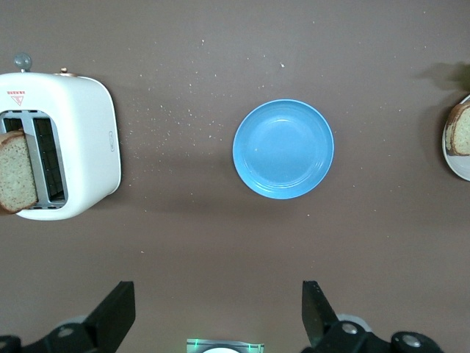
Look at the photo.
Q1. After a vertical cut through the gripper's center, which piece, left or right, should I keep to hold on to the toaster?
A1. left

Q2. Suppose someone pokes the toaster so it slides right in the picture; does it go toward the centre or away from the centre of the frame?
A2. toward the centre

